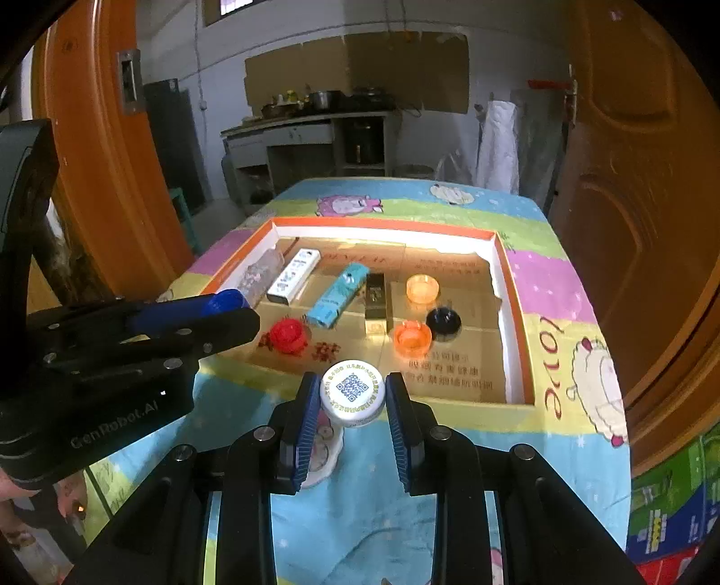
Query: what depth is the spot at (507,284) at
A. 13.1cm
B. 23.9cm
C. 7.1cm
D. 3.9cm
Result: B.
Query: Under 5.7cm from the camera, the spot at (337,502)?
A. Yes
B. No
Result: B.
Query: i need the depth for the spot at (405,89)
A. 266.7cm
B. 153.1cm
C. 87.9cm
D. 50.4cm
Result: B.
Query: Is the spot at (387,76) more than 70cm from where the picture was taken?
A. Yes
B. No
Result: A.
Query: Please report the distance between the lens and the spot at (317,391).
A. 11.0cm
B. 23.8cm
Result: A.
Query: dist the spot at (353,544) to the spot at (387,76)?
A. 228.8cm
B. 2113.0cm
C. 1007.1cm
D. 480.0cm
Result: A.
